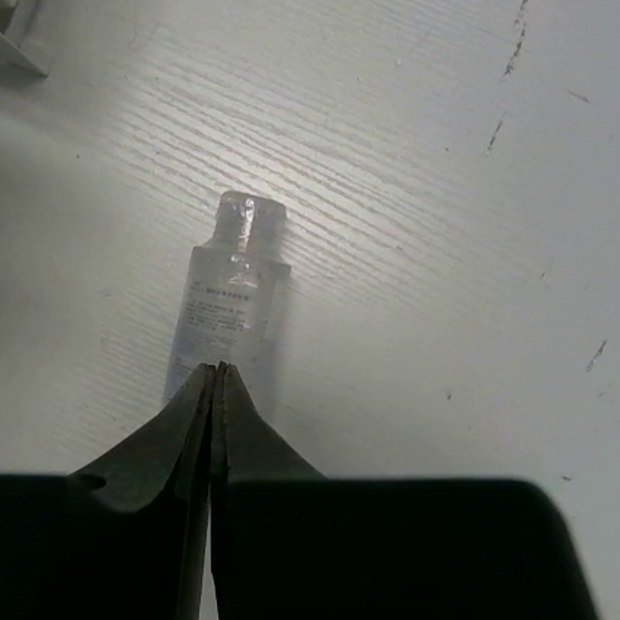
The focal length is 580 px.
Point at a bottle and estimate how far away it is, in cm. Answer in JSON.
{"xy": [232, 312], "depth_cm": 22.0}
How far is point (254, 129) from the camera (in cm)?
25.4
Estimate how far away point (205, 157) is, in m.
0.256
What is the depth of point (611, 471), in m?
0.248
